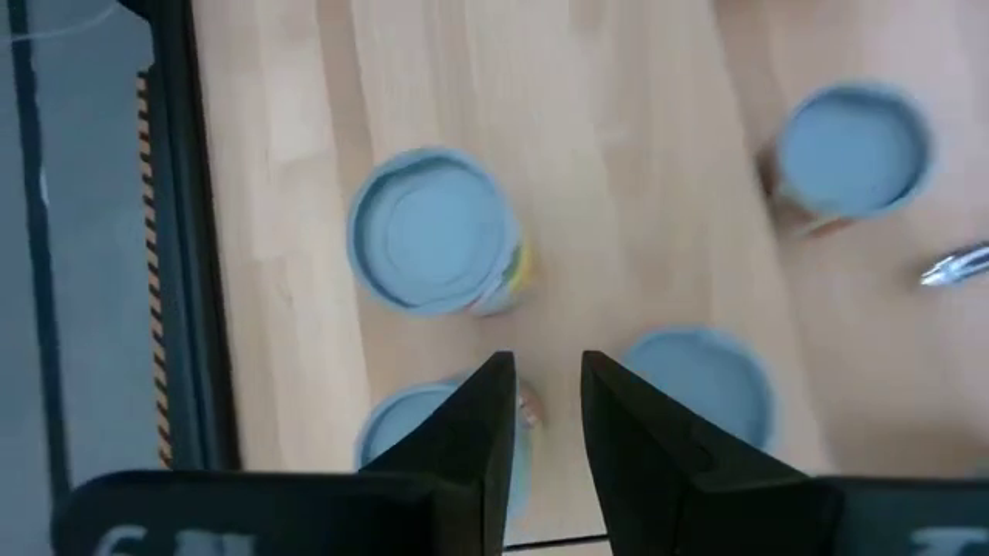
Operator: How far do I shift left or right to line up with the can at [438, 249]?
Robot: I'd say 3.5 cm left.
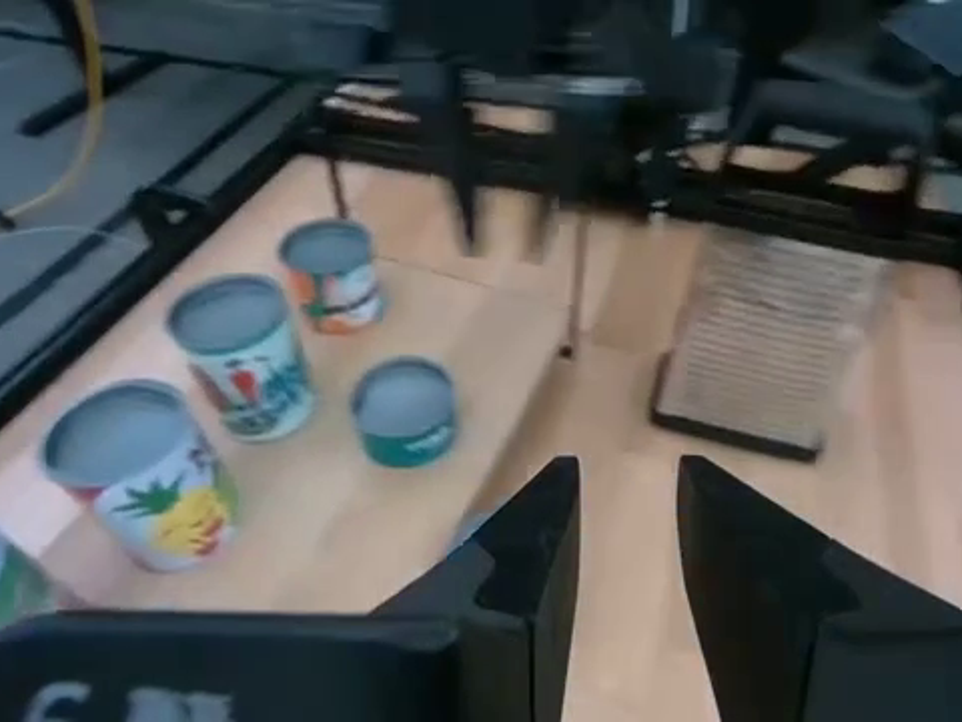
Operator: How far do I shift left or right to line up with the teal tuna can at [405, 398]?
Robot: I'd say 11.0 cm left.
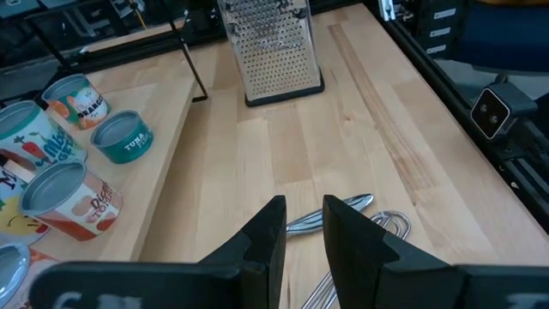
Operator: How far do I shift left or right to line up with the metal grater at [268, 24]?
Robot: I'd say 2.3 cm left.
